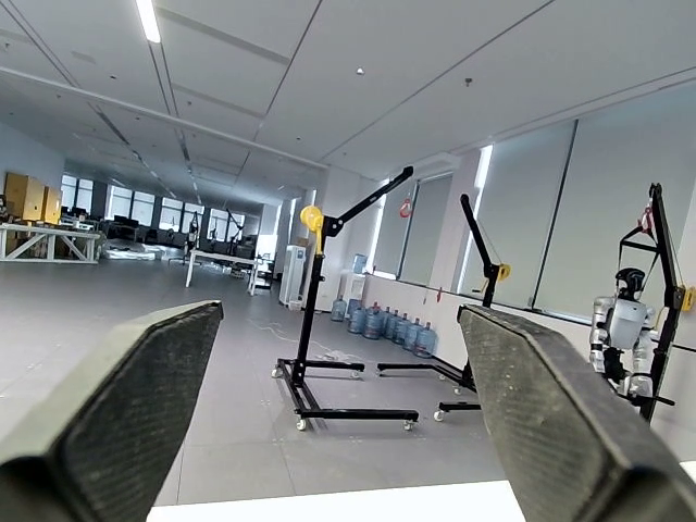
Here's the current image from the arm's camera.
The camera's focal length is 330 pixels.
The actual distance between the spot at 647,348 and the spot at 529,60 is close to 1.910 m.
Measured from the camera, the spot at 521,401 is 0.072 m away.
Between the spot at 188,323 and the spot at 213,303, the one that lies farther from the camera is the spot at 213,303.
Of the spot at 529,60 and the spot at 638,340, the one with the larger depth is the spot at 529,60.
